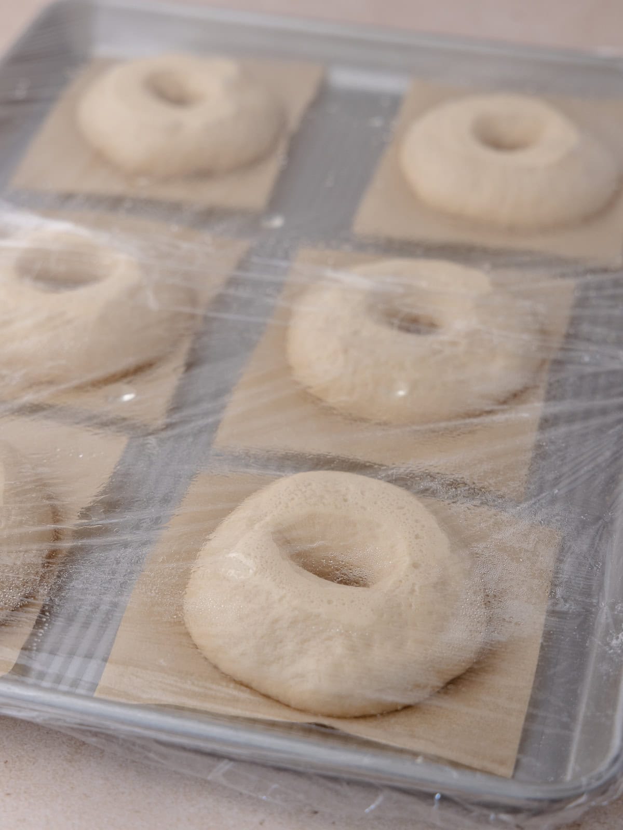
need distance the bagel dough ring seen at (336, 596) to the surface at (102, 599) I'd say 78 millimetres.
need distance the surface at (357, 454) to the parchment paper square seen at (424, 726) I'd say 104 millimetres.
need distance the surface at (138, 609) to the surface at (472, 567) I'd say 109 millimetres.
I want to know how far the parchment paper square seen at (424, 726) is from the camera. Depth: 419 millimetres.
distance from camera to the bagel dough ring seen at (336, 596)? It's 433 millimetres away.
